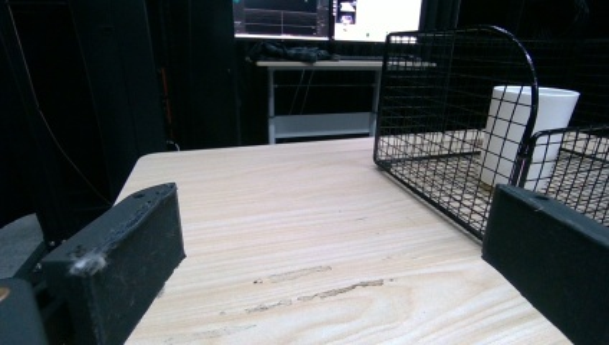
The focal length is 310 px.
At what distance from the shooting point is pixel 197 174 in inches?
15.42

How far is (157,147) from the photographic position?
128.6 cm

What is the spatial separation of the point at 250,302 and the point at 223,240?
0.254ft

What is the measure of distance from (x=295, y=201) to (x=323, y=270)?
112 mm

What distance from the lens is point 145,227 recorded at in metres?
0.069

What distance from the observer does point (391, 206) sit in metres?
0.319

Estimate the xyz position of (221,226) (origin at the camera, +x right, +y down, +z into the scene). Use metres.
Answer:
(-0.074, 0.049, 0.282)

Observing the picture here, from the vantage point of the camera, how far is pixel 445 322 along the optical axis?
181 millimetres

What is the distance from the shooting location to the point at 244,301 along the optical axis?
197 millimetres

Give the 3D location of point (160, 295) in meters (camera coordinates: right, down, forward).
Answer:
(-0.093, 0.080, 0.201)

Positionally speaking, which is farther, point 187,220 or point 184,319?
point 187,220

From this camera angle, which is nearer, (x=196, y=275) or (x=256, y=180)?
(x=196, y=275)

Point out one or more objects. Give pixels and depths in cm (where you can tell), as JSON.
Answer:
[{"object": "basket", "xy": [431, 108]}, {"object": "cup", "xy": [550, 117], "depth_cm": 29.1}]

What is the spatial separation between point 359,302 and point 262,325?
6.2 cm

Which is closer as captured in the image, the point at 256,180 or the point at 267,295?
the point at 267,295

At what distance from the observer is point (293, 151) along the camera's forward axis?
47.5 centimetres

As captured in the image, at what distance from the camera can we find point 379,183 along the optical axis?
373mm

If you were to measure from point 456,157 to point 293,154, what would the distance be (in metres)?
0.242
